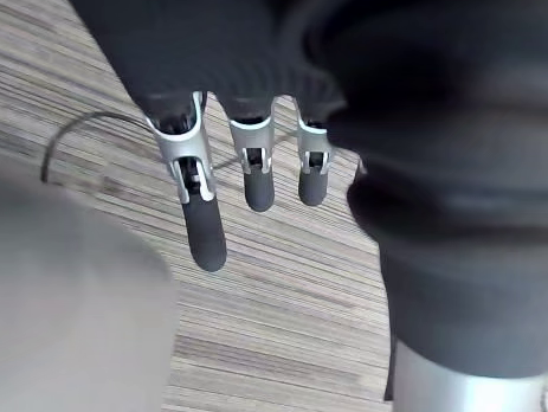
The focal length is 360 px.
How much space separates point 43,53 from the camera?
1.669ft

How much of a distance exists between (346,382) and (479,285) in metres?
0.627

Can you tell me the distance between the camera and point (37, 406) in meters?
0.138

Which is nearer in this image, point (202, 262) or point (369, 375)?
point (202, 262)

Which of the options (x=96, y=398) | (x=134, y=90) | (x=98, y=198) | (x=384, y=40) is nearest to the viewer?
(x=384, y=40)

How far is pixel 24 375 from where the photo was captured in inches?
5.54

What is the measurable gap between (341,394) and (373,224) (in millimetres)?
628

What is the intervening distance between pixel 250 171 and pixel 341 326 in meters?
0.495

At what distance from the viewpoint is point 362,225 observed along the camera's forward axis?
0.246 feet

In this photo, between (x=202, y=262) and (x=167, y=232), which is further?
(x=167, y=232)

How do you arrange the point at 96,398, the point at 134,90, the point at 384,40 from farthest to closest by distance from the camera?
the point at 96,398
the point at 134,90
the point at 384,40

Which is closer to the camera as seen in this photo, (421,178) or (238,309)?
(421,178)

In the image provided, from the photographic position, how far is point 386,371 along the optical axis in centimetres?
60.8

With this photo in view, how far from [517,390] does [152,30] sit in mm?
96

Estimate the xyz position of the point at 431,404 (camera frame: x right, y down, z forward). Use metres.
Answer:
(0.031, 0.039, 0.065)

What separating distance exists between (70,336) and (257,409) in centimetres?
47.8

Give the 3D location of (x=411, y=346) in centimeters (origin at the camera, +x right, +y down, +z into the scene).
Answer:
(2.7, 2.8, 6.7)

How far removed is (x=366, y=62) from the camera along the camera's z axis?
60mm

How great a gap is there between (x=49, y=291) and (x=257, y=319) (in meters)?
0.430

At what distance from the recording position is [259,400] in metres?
0.552

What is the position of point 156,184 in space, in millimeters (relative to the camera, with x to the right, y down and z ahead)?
(-169, -30, 544)

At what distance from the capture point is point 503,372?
0.058 m

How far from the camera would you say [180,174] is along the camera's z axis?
0.144 metres
